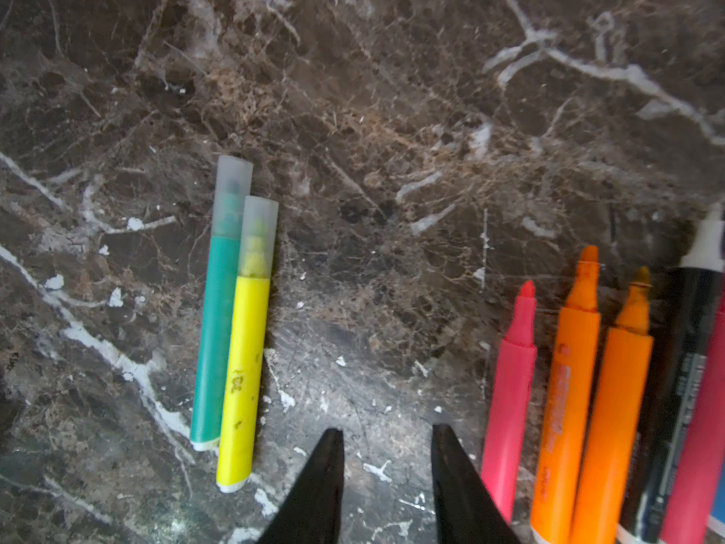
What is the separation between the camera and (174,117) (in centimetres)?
16.8

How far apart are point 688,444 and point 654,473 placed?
0.017 metres

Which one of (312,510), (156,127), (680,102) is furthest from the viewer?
(156,127)

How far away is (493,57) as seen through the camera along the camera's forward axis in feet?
0.445

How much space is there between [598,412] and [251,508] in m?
0.175

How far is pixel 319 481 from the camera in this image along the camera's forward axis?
0.072m

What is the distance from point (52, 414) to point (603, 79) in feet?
1.074

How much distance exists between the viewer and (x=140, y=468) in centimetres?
17.7

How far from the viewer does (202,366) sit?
153 millimetres

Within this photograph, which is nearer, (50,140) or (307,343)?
(307,343)

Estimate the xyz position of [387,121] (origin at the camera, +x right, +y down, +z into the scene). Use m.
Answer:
(0.013, -0.067, 0.146)

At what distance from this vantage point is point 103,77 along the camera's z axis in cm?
17.5

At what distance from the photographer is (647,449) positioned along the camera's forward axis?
11.9cm

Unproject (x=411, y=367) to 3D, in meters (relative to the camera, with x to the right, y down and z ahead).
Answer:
(0.024, 0.043, 0.146)

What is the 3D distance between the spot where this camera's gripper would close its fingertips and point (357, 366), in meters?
0.057

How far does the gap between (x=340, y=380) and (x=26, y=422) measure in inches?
7.37

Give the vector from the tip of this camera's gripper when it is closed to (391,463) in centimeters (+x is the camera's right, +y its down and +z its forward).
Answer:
(0.6, 3.8, 5.4)

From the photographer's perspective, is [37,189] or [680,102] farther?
[37,189]

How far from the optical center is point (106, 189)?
17.6 cm

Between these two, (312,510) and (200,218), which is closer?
(312,510)

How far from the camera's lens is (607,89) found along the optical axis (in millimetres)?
126

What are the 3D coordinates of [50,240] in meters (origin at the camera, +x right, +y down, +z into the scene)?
(-0.173, -0.017, 0.184)

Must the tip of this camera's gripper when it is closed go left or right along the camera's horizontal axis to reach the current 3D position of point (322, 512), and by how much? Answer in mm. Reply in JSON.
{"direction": "left", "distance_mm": 17}

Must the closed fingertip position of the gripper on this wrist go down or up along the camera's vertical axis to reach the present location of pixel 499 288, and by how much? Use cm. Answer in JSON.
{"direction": "up", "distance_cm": 4.3}

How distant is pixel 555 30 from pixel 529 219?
0.263ft

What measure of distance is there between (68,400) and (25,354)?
0.117 feet

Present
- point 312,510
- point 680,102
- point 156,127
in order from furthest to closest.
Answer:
point 156,127
point 680,102
point 312,510
